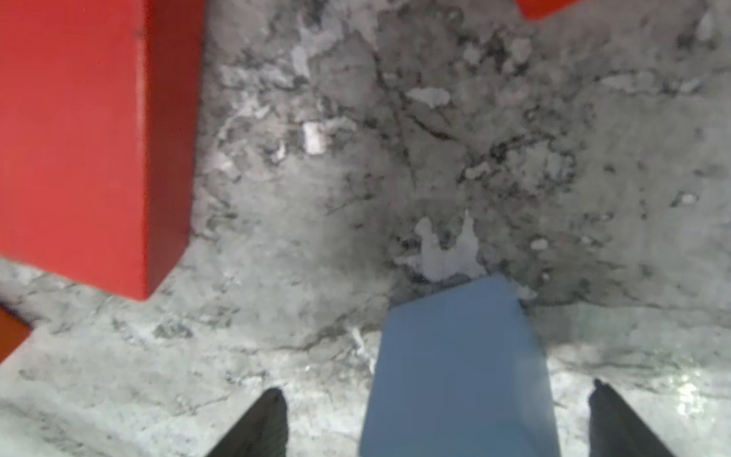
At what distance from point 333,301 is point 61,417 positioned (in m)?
0.108

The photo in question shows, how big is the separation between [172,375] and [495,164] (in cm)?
10.6

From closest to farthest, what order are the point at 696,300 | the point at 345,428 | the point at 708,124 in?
the point at 708,124, the point at 696,300, the point at 345,428

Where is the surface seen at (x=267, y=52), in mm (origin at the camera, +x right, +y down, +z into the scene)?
(-16, -28, 75)

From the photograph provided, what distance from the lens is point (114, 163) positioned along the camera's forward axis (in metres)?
0.077

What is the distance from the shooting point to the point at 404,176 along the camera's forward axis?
0.082m

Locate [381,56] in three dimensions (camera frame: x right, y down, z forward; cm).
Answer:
(0.3, -2.7, 7.0)

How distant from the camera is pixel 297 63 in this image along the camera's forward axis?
0.075m

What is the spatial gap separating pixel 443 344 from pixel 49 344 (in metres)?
0.110

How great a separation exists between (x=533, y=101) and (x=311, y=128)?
0.040m

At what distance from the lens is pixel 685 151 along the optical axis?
66mm

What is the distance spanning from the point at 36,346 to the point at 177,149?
90 mm

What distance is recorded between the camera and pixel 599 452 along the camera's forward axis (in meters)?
0.090

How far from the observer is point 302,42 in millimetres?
72

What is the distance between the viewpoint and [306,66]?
75 millimetres

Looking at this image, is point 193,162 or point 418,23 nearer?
point 418,23

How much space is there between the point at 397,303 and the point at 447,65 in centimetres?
5.4

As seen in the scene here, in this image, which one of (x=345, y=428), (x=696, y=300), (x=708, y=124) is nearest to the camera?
(x=708, y=124)

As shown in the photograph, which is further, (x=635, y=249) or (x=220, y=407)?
(x=220, y=407)

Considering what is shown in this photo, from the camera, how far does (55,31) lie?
0.068m

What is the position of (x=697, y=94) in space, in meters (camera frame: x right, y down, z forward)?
(0.053, -0.020, 0.059)

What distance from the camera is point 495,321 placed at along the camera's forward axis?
8.7cm
